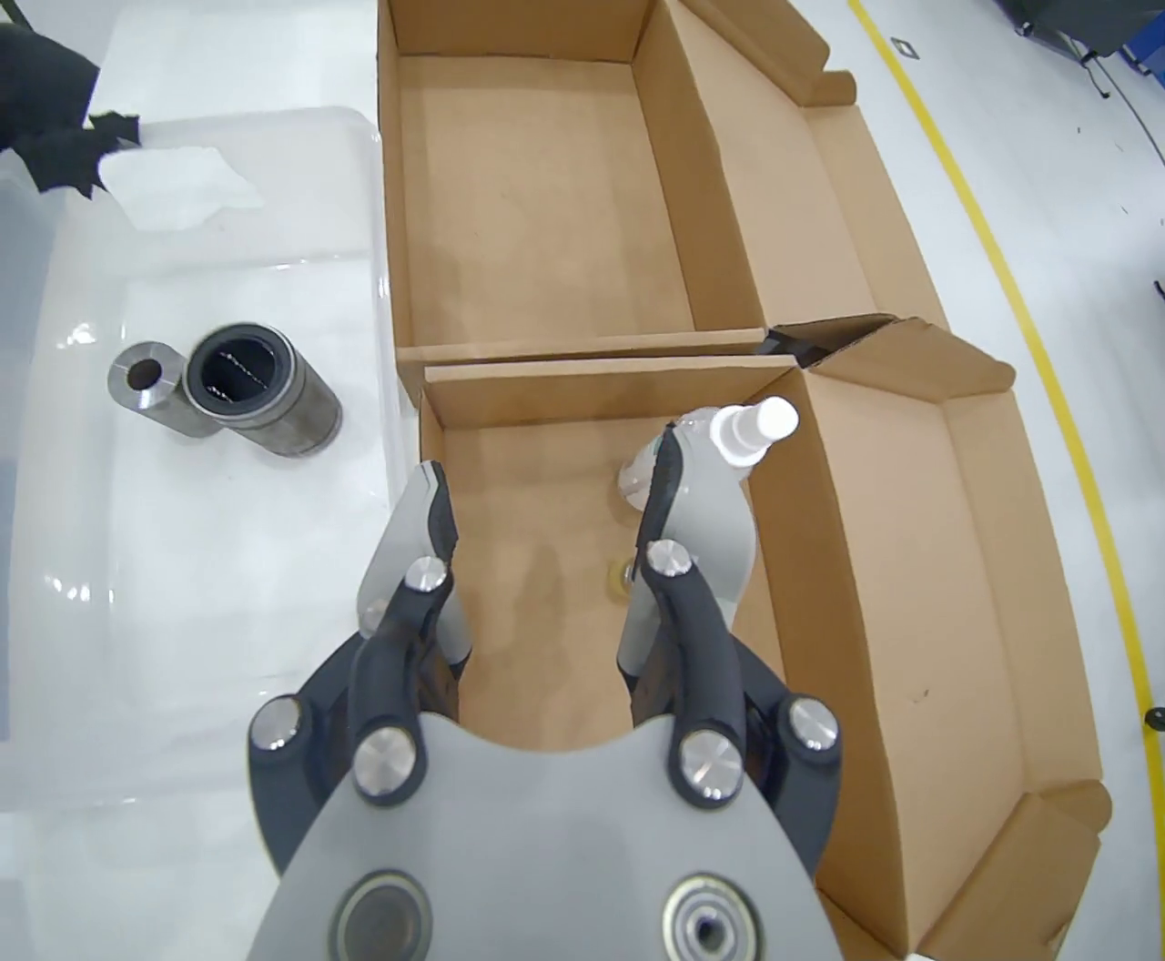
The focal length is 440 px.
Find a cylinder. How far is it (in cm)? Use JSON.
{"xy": [244, 379], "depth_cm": 22.6}
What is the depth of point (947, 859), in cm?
21.2
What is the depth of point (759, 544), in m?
0.290
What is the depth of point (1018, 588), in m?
0.312
